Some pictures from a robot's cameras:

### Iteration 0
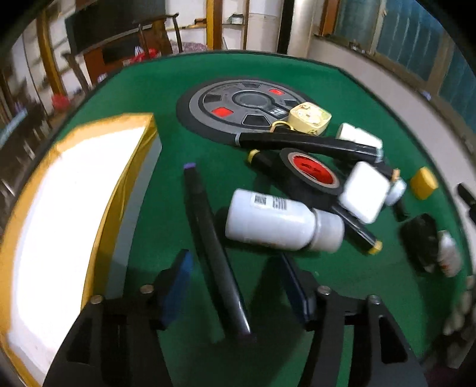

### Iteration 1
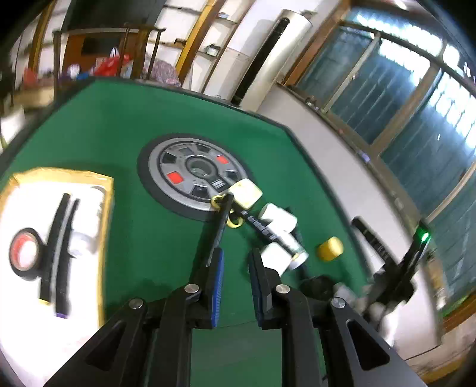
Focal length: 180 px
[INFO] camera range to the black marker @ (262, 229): 0.265 m.
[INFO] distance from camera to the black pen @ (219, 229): 0.242 m.
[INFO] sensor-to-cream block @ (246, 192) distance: 0.311 m.
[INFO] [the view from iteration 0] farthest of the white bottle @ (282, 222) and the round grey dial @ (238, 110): The round grey dial.
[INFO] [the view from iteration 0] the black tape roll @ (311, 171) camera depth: 0.145 m.
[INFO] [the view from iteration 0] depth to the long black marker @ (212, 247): 0.121 m.
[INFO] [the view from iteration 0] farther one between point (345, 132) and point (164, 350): Point (345, 132).
